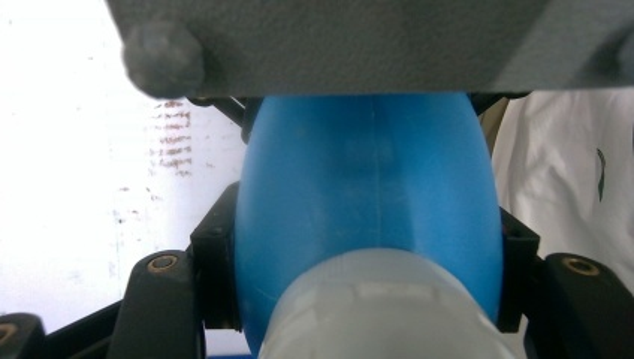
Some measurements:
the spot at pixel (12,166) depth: 305 mm
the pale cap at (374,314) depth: 49 mm
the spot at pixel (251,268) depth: 72 mm
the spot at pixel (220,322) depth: 79 mm
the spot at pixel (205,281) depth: 77 mm
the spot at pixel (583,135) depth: 338 mm
